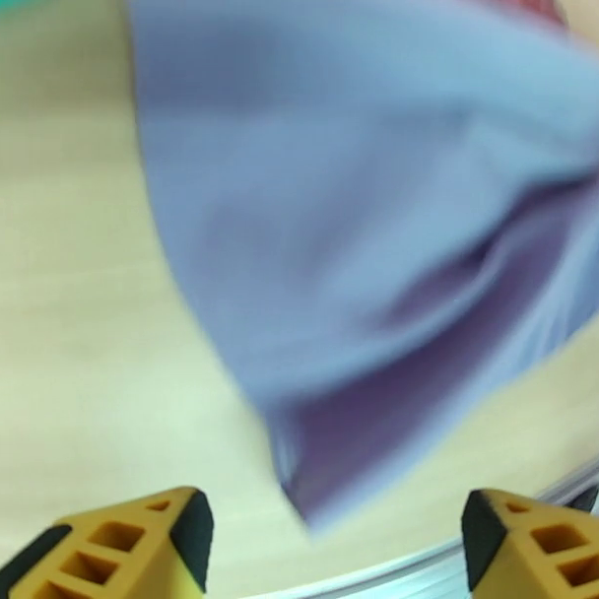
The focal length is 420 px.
What is the projected distance from the fingertips to the cloth @ <381, 181> along the approach direction (cm)?
20 cm
Move the jaws to point at the cloth @ <381, 181>: how far each way (cm)?
3 cm to the right; 4 cm up
